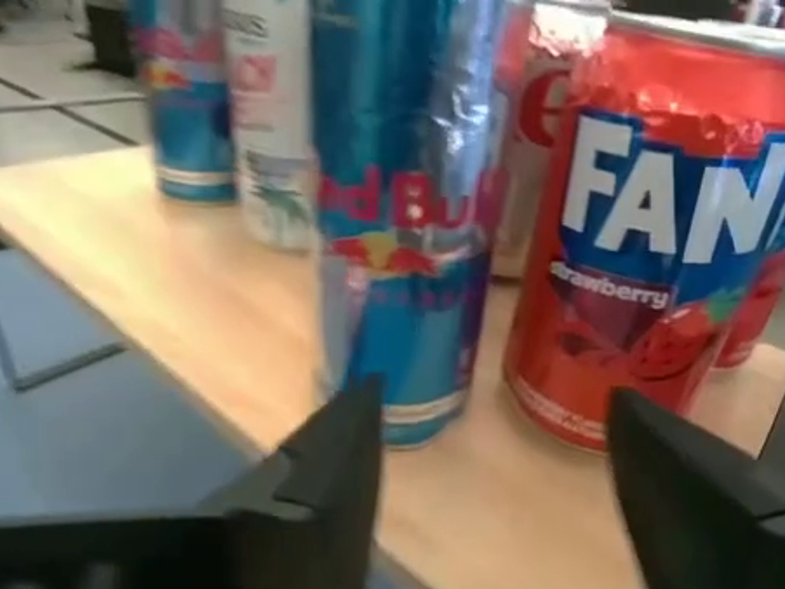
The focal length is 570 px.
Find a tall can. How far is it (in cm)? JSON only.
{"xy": [679, 162], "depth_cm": 13.2}
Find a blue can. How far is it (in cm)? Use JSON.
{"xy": [176, 25], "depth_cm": 25.9}
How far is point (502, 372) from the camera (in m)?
0.217
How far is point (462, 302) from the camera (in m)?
0.156
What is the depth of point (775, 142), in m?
0.131
